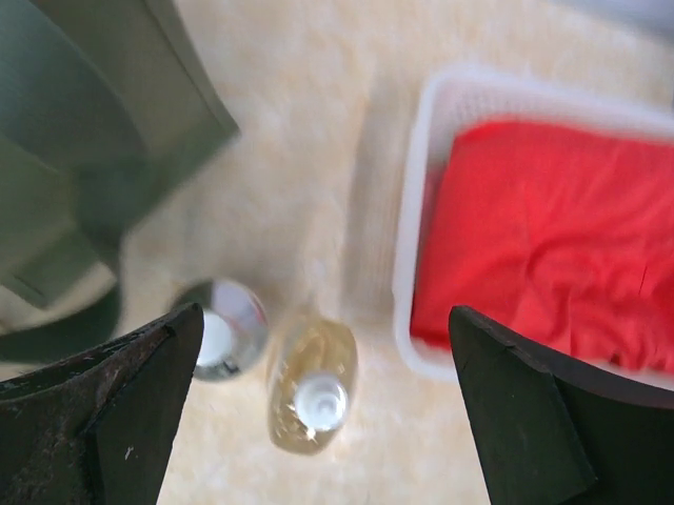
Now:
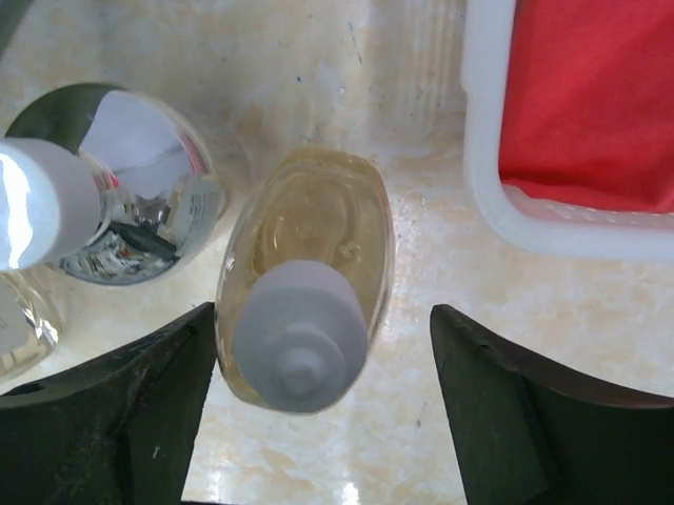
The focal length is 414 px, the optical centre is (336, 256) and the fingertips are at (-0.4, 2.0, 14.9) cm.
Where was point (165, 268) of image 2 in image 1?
[226, 377]
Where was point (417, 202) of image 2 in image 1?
[368, 348]
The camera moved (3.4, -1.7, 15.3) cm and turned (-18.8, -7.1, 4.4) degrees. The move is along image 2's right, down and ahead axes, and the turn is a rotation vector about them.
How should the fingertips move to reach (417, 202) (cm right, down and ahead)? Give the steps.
Same point in image 1: (368, 348)
Lens distortion: small
Corrected for the turn = (368, 348) rotated by (18.8, 7.1, -4.4) degrees = (422, 206)
Parallax in x = 422 - 417 = 5 px, too small to triangulate
Depth by eye ≈ 26.4 cm
Right of the camera = (x - centre x) · depth / focal length = (417 - 336) · 26.4 / 414 = 5.2 cm
Down from the camera = (y - centre y) · depth / focal length = (202 - 256) · 26.4 / 414 = -3.4 cm
From the fingertips = (right, down, depth) - fingertips = (5.2, -3.4, 26.4) - (-0.4, 2.0, 14.9) = (5.6, -5.4, 11.5) cm
Between the fingers? no
